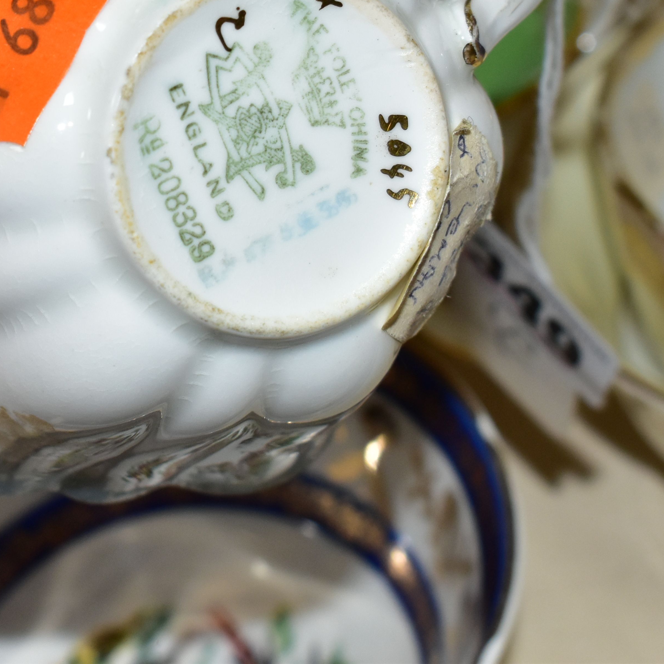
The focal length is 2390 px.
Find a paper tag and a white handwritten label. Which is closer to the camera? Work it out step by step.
Paper tag: at (29, 24), depth ≈ 23.9 cm
White handwritten label: at (527, 330), depth ≈ 30.5 cm
Compare the depths: 23.9 < 30.5
Closer: paper tag
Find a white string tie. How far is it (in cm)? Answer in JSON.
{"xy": [557, 24], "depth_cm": 27.8}
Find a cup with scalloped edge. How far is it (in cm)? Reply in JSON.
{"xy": [137, 128], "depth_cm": 23.9}
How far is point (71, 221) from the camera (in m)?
0.24
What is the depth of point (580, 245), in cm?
33.8
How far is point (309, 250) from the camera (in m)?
0.24
